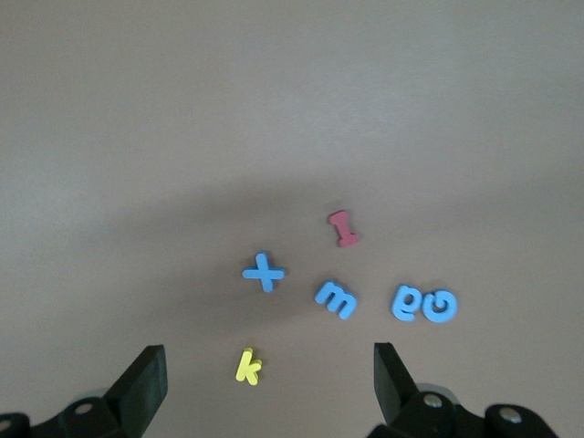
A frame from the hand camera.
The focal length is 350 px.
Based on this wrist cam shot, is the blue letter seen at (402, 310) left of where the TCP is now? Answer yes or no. no
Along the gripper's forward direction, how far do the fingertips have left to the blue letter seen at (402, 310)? 16.3 cm
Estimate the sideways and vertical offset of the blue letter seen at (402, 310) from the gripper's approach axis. 11.5 cm right, then 4.5 cm down
